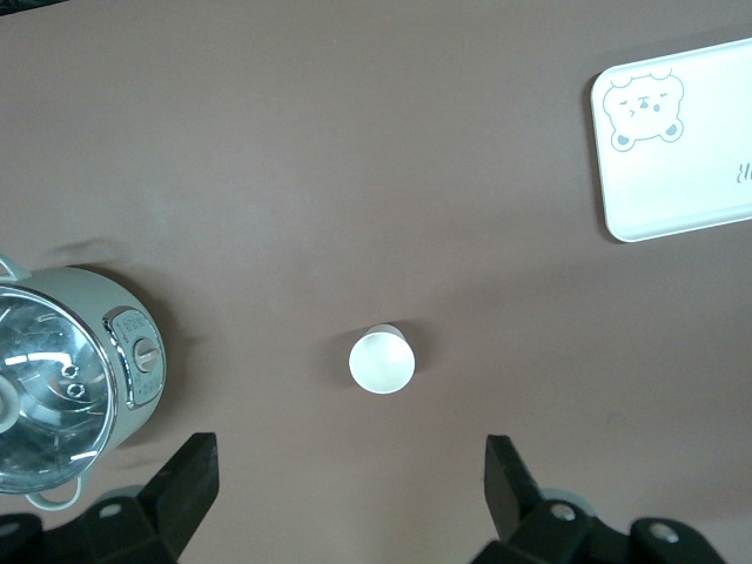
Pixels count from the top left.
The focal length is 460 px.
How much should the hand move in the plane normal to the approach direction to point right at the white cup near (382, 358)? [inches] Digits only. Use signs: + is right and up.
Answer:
(+0.5, -2.4)
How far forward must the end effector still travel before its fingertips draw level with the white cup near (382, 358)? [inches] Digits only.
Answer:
15.4
